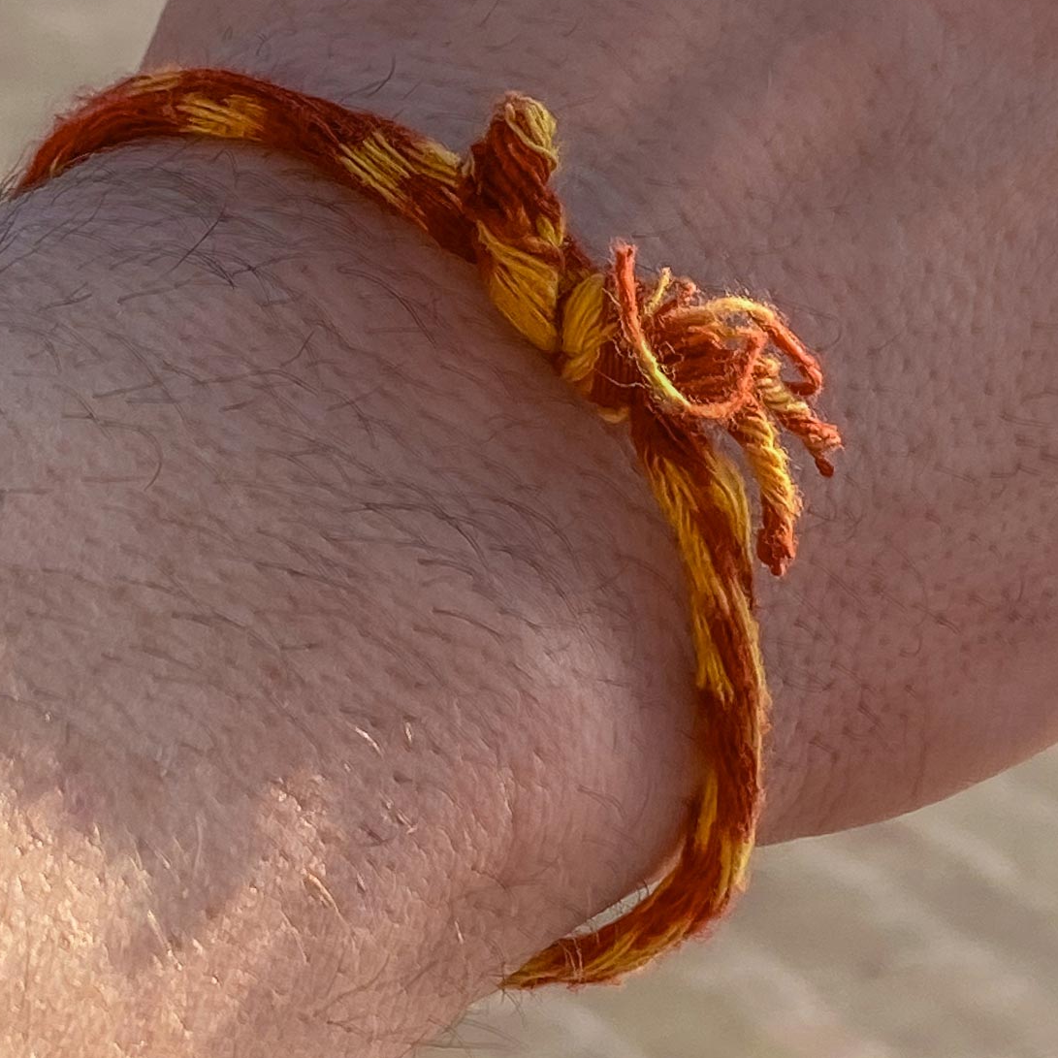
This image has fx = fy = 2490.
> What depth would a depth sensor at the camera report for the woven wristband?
16.5 cm
